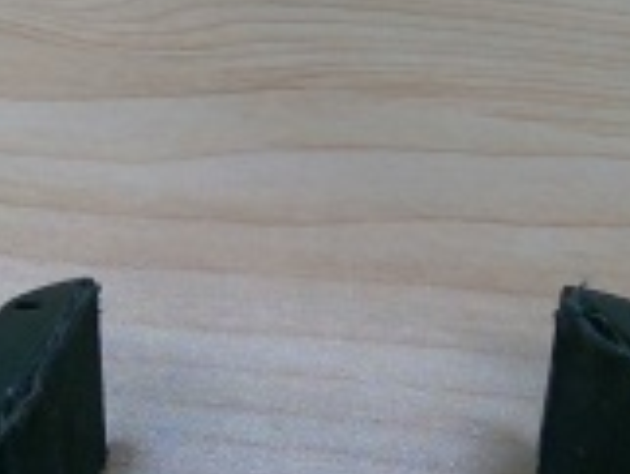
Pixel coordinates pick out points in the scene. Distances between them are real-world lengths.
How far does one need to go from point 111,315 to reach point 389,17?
0.087 meters

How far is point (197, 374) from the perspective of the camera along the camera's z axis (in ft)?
0.373

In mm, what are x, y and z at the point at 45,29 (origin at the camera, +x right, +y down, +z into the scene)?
(-52, -39, 163)

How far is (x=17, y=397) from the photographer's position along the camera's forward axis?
0.069 m

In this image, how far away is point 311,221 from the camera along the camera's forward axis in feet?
0.441

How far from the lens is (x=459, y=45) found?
0.551ft

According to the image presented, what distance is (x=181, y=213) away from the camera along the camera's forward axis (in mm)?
133

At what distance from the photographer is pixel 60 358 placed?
0.079m

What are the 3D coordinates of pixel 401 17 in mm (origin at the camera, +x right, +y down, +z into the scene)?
(16, -42, 173)

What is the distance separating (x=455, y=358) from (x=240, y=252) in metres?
0.035

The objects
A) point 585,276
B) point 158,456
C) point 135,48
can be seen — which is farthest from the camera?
point 135,48

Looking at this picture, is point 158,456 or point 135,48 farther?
point 135,48

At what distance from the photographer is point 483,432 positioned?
0.365 ft

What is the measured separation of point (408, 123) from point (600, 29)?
5.0cm

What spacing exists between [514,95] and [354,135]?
3.2cm

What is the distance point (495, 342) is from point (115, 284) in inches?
2.17

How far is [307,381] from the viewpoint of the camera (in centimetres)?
11.4

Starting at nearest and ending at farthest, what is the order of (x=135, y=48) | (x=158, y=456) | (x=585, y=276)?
(x=158, y=456), (x=585, y=276), (x=135, y=48)

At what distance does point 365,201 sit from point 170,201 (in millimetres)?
31

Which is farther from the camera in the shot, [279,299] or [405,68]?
[405,68]

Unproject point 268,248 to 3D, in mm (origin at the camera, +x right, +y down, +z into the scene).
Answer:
(-7, 2, 130)

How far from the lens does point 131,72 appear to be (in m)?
0.156

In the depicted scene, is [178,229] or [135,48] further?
[135,48]
